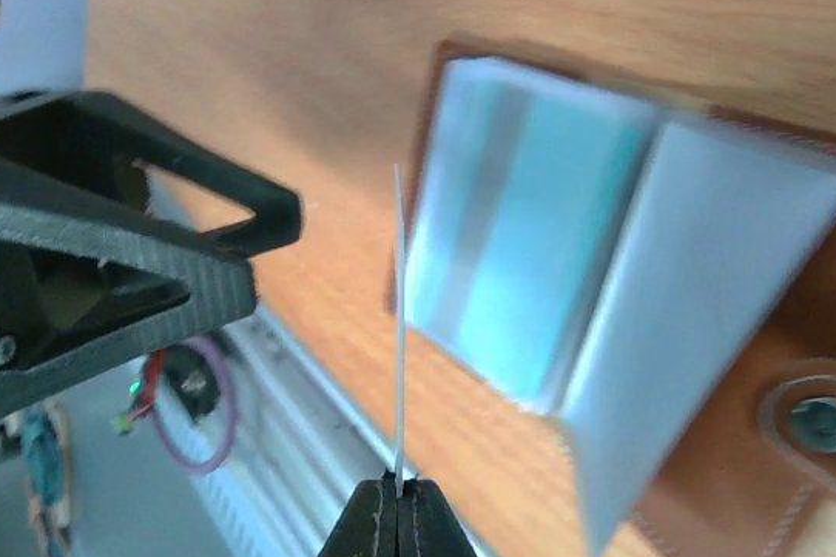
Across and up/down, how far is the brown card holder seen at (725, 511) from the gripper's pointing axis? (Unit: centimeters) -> right by 7.2 centimeters / down by 2.8 centimeters
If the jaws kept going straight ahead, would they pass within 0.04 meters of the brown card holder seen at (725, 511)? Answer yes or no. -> no
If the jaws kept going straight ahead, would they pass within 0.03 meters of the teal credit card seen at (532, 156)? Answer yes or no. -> no
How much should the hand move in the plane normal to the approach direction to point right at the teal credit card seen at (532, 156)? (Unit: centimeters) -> right by 3.8 centimeters / up by 3.2 centimeters
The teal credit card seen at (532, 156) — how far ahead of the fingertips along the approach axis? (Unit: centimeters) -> approx. 10.2 centimeters
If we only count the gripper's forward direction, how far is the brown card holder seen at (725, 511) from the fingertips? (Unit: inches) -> approx. 1.1 inches
